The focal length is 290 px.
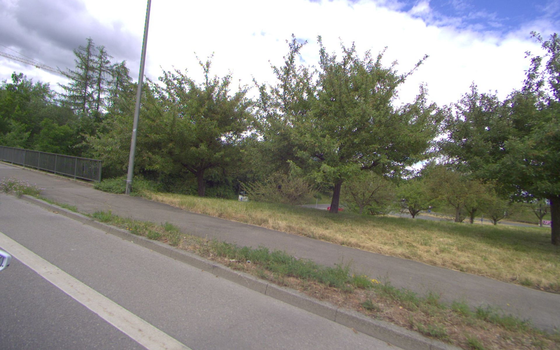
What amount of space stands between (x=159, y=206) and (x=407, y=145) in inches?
369

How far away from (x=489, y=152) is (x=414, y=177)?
3049mm

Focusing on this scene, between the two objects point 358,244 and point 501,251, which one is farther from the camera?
point 501,251

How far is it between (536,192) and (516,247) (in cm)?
165

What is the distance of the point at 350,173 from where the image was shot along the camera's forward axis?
8.86 m

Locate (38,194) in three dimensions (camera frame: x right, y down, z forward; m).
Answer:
(-7.40, 0.34, 8.78)

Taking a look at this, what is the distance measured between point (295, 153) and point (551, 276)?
7.21 meters

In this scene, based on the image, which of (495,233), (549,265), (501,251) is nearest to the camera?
(549,265)

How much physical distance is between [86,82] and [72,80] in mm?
1373

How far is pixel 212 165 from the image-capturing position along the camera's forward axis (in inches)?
602

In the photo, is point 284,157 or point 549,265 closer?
point 549,265

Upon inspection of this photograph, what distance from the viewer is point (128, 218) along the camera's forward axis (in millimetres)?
6933

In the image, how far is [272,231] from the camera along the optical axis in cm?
786

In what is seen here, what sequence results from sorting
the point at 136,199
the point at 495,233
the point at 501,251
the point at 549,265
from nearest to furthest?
1. the point at 549,265
2. the point at 501,251
3. the point at 136,199
4. the point at 495,233

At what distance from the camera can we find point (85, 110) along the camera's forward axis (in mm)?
35015

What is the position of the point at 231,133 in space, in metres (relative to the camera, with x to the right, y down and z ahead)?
(-2.78, -2.67, 16.05)

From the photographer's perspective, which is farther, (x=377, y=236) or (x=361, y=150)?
(x=361, y=150)

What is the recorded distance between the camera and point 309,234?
7.74 metres

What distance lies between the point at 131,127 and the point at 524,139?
45.7 ft

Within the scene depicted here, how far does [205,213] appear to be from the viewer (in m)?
9.42

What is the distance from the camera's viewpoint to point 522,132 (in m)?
8.89

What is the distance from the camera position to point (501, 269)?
6330 millimetres

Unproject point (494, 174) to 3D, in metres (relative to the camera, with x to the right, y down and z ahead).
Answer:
(6.11, -0.22, 8.24)
